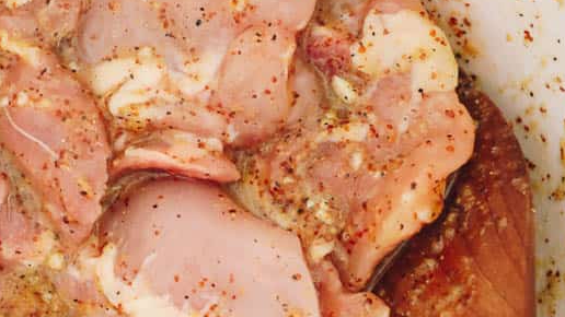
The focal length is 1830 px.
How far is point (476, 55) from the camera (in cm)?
51.9
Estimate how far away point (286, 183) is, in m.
0.51
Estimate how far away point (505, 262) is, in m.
0.49
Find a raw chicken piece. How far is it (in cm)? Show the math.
Pixel: (371, 145)
Opposite edges: (309, 257), (434, 24)
Size in pixels = √((434 - 309)² + (257 - 24)²) = 264 px
Physical size ≈ 7.3 cm
Depth = focal length · physical size / size in pixels = 1830 · 7.3 / 264 = 50.6 cm
